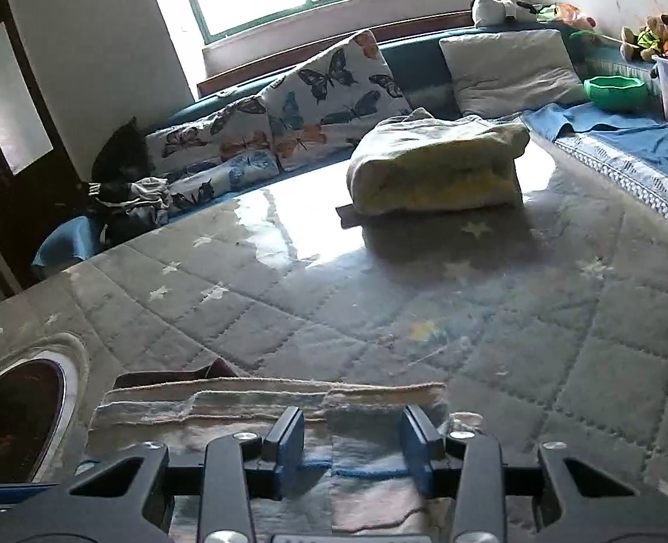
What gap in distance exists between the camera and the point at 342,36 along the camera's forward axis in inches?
84.22

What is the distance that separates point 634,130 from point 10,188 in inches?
135.15

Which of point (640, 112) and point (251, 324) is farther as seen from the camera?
point (640, 112)

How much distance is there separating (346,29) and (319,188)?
7.566ft

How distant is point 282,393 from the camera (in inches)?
6.44

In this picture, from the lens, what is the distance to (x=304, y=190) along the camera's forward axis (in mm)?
477

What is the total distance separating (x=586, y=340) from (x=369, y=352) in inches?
4.76

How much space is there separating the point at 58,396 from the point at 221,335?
171 mm

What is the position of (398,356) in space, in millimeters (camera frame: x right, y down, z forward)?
(35, 46, 228)

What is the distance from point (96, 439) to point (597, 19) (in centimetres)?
249.7

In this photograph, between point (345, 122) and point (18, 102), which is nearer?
point (345, 122)

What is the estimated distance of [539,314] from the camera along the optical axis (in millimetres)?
221

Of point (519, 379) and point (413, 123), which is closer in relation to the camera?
point (519, 379)

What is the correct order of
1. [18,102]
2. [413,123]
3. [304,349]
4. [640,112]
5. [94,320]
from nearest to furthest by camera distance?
[304,349]
[94,320]
[413,123]
[640,112]
[18,102]

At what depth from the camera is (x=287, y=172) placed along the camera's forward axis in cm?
166.9

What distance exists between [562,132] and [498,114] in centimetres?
37.7

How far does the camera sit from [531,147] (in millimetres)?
418

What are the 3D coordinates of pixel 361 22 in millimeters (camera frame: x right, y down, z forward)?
(149, -1529, 2285)

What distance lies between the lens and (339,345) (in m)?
0.250

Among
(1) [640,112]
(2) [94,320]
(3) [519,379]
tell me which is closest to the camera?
(3) [519,379]

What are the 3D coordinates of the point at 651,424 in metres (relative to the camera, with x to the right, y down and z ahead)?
(0.141, 0.065, 0.142)

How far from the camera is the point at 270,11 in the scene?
7.824 ft

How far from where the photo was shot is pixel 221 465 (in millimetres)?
79
